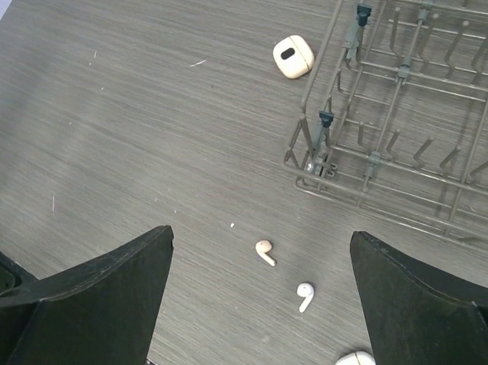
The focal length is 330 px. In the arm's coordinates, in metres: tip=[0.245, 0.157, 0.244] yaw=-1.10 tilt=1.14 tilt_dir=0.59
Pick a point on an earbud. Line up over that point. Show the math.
Earbud: pixel (306, 291)
Spot straight below the gripper: (314, 264)
Offset right in the picture ≈ -0.008 m
Offset up in the picture ≈ -0.029 m
Picture right, in the arm's axes = (cos(yaw), sin(yaw)) = (cos(-1.10), sin(-1.10)) = (0.454, -0.891)
Picture up, in the arm's axes = (-sin(yaw), cos(yaw)) = (0.891, 0.454)
Move = offset right × picture right + offset up × picture up = -0.008 × (0.454, -0.891) + (-0.029) × (0.891, 0.454) = (-0.029, -0.006) m
Target = tip + move = (0.245, 0.157) + (-0.029, -0.006) = (0.216, 0.151) m
Distance to move = √((-0.029)² + (-0.006)²) = 0.030 m
Lined up already (within 0.02 m)? 0.030 ≥ 0.02, so no
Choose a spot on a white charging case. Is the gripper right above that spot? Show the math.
White charging case: pixel (293, 54)
Spot straight below the gripper: (314, 264)
Offset right in the picture ≈ -0.014 m
Offset up in the picture ≈ 0.252 m
Picture right, in the arm's axes = (cos(yaw), sin(yaw)) = (cos(-1.10), sin(-1.10)) = (0.454, -0.891)
Picture up, in the arm's axes = (-sin(yaw), cos(yaw)) = (0.891, 0.454)
Move = offset right × picture right + offset up × picture up = -0.014 × (0.454, -0.891) + 0.252 × (0.891, 0.454) = (0.218, 0.127) m
Target = tip + move = (0.245, 0.157) + (0.218, 0.127) = (0.463, 0.284) m
Distance to move = √(0.218² + 0.127²) = 0.252 m
Lined up (within 0.02 m)? 0.252 ≥ 0.02, so no
